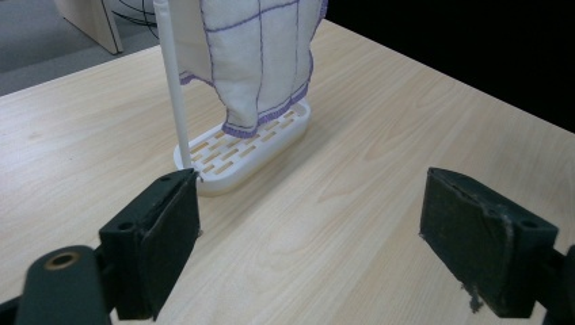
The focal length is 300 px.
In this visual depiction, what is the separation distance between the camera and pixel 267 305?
21.6 cm

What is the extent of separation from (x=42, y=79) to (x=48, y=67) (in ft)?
0.332

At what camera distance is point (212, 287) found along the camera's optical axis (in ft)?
0.719

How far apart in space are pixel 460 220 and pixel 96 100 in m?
0.381

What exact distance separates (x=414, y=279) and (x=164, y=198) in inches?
9.20

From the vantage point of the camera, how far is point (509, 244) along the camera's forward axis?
0.063m

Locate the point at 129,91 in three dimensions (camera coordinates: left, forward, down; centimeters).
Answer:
(19.1, 35.5, -8.7)

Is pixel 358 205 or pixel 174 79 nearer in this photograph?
pixel 174 79

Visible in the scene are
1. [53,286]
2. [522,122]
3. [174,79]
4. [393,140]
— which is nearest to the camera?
[53,286]

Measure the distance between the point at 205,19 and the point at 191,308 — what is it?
0.191 metres

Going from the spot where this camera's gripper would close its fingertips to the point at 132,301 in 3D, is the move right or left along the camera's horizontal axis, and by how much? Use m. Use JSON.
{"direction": "left", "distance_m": 0.044}

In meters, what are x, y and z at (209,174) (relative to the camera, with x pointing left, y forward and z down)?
(0.073, 0.274, 0.010)

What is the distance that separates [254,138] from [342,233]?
0.133 meters

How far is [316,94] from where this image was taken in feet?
1.315

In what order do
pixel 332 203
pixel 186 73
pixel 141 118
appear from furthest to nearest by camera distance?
pixel 141 118 → pixel 332 203 → pixel 186 73

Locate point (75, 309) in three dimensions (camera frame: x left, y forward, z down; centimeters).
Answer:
(3.4, 4.7, 2.4)

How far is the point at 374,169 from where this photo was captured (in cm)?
32.1

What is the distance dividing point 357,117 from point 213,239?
0.236 meters

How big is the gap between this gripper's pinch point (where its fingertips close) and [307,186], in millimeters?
182

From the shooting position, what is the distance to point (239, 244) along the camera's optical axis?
24.4cm

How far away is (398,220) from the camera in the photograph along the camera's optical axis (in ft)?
0.922

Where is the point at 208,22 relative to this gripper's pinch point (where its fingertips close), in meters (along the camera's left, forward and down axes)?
(0.055, 0.055, -0.089)

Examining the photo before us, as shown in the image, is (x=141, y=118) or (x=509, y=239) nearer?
(x=509, y=239)

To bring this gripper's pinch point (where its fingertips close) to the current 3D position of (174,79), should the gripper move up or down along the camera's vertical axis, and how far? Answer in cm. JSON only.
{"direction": "up", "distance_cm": 6.0}

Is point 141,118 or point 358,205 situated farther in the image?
point 141,118

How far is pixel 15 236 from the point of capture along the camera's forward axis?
224 millimetres

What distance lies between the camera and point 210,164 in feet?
0.924
